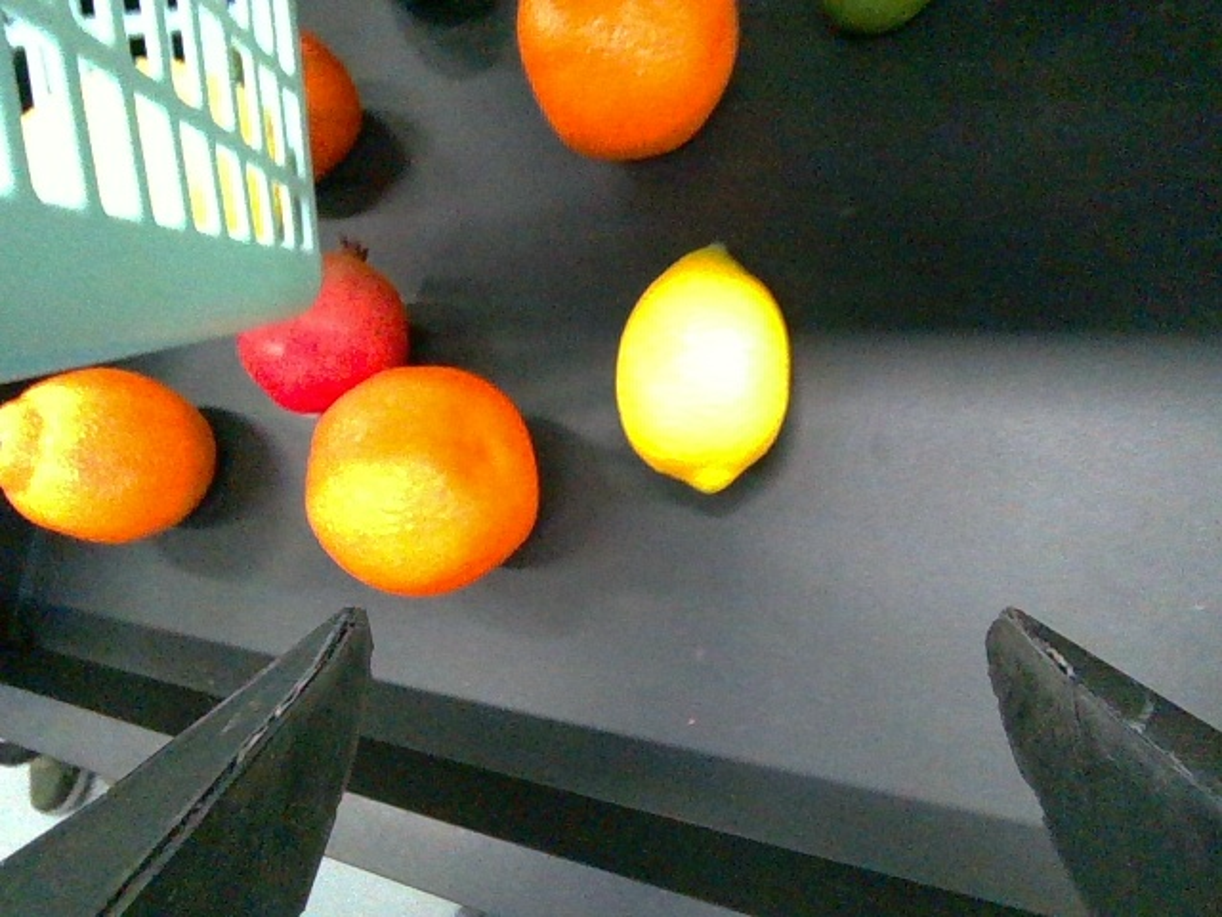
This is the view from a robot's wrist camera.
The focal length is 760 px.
the lemon width - 7 cm
3D dist the lemon seen at [701, 369] to the red pomegranate seen at [323, 341] - 17 cm
